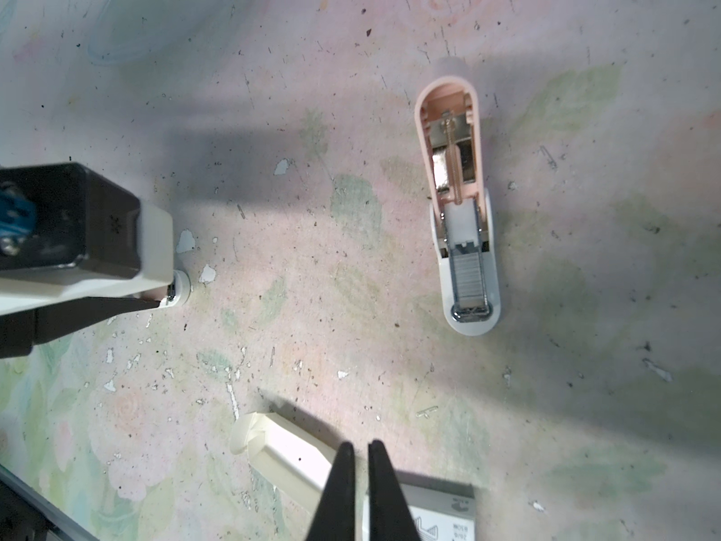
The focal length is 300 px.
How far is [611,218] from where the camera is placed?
0.142 m

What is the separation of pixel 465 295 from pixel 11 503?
45.4cm

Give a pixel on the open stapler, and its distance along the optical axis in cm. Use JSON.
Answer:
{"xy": [461, 219], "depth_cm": 14.7}

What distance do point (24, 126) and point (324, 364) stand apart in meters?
0.452

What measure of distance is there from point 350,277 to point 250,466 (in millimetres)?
138

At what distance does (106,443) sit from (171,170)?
0.744 feet

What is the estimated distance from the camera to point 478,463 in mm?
151

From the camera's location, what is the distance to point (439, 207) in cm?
15.1

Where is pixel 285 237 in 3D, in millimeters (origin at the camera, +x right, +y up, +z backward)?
(-51, 20, -207)

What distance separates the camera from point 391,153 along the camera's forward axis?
184 millimetres

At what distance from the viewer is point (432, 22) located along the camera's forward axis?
0.600ft

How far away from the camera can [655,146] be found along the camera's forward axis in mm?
139

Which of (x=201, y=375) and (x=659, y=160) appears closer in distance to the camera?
(x=659, y=160)

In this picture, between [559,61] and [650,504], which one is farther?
[559,61]

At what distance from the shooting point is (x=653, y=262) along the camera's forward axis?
0.442 feet

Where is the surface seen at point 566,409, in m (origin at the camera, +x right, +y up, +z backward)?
(0.095, -0.061, -0.140)

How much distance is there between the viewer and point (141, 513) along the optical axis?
0.763 ft

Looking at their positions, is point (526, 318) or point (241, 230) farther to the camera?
point (241, 230)
